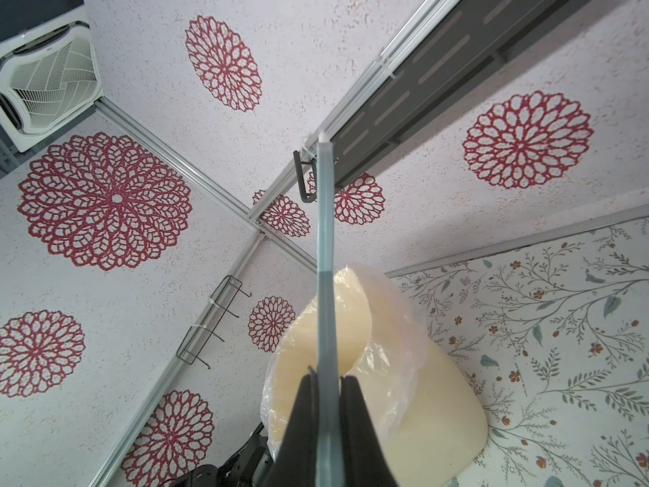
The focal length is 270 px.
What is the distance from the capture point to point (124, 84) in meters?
0.724

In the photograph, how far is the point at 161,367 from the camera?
748 mm

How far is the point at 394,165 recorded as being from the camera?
56.5 cm

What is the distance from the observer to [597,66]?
326 mm

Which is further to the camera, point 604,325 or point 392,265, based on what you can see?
point 392,265

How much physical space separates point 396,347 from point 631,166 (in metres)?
0.441

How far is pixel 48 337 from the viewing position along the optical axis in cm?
65.4

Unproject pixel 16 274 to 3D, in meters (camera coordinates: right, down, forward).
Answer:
(-0.712, 0.067, 0.650)

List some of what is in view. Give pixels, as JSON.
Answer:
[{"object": "brush", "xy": [326, 253]}]

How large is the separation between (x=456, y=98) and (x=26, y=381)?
0.975 m

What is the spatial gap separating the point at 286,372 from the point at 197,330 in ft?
1.496

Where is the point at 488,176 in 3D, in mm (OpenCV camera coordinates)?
(308, -117, 499)

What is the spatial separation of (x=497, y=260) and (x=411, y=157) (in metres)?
0.266

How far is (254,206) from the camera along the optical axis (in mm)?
892

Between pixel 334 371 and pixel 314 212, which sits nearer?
pixel 334 371

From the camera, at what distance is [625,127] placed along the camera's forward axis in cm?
36.0

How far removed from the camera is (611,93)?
339 millimetres

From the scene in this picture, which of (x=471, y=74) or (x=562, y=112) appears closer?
(x=471, y=74)
